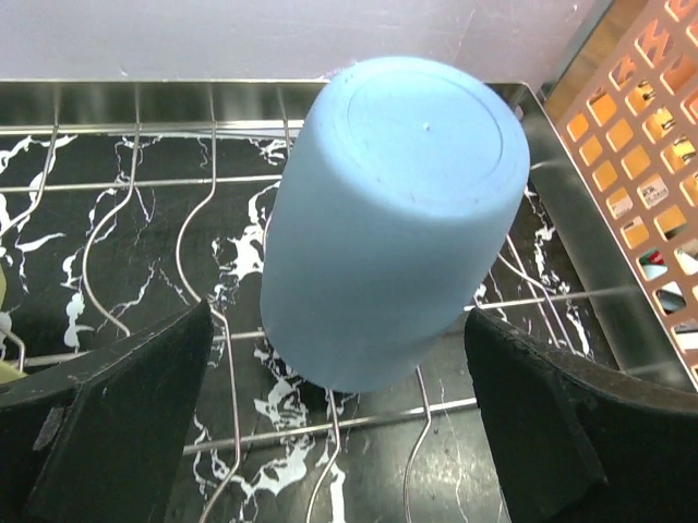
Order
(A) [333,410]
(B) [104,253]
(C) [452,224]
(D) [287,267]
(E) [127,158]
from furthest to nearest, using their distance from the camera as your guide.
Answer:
(E) [127,158] → (B) [104,253] → (A) [333,410] → (D) [287,267] → (C) [452,224]

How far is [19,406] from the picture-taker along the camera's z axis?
0.064 m

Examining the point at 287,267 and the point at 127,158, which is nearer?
the point at 287,267

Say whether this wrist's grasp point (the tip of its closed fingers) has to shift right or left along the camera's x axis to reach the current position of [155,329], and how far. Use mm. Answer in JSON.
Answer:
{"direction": "left", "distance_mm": 50}

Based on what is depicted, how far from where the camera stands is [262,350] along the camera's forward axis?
22.3 cm

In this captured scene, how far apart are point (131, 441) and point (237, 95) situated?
186 millimetres

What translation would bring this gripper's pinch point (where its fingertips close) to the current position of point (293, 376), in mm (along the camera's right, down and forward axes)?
(-22, 39, 70)

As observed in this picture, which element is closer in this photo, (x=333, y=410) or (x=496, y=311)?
(x=333, y=410)

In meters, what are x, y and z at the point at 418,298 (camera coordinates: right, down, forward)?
(0.019, 0.008, 0.107)

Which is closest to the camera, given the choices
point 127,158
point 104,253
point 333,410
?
point 333,410

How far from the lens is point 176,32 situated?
0.248m

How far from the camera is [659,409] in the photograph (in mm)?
61

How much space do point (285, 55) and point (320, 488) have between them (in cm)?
24.5

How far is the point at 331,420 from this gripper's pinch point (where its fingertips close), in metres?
0.085

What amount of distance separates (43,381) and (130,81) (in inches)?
7.16

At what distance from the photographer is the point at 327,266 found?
0.107 meters

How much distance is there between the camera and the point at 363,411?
0.707ft

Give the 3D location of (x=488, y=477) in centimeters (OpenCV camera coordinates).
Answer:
(7.2, 10.5, 20.9)

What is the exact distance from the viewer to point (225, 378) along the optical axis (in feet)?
0.700

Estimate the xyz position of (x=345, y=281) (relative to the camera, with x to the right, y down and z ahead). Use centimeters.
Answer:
(0.1, 0.4, 10.7)

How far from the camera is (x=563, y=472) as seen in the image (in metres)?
0.082

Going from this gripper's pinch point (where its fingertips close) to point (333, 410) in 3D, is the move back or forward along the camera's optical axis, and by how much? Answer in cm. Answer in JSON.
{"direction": "forward", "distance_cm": 6.3}

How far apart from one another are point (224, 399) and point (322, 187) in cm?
14.9

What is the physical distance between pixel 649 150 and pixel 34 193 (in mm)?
345

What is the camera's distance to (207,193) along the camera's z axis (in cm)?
26.4

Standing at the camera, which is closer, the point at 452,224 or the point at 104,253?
the point at 452,224

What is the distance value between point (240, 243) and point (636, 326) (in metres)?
0.209
